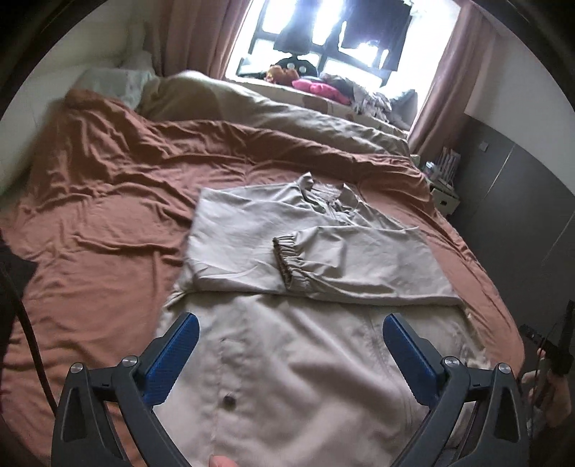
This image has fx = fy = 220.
Input: depth of pixel x=242, y=64
(in inches) Leave out the unit.
Output: 57.5
Input: Does the gap between the lens and pixel x=115, y=327 exceed 20 inches? Write 1 for yes and 0 for no.
Output: 0
Input: how much deeper in the frame is pixel x=243, y=133 than pixel x=166, y=369
(in inches) Leave out the unit.
Output: 24.2
Input: More than 6 inches between the camera and pixel x=274, y=304? Write 1 for yes and 0 for no.
Output: 1
Input: Tell me which of pixel x=271, y=132 and pixel x=210, y=227 is more distant from the lens.
Output: pixel x=271, y=132
Input: Tell me how far it is between pixel x=166, y=369 and pixel x=210, y=227. (in inches) Leave out the unit.
Output: 14.1
